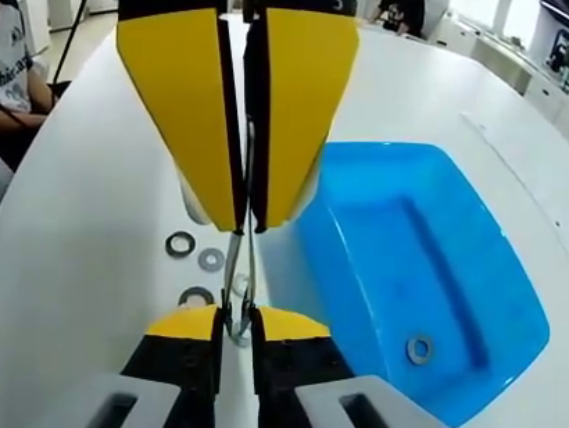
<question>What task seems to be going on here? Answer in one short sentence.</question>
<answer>A gripper seems to be picking up metal rings, perhaps to put them in the blue bin.</answer>
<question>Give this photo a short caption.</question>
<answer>Yellow-and-black gripper over metal rings beside a blue bin</answer>
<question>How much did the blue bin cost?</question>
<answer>Can't tell from the photo.</answer>
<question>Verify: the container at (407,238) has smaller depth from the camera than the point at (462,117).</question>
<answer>yes</answer>
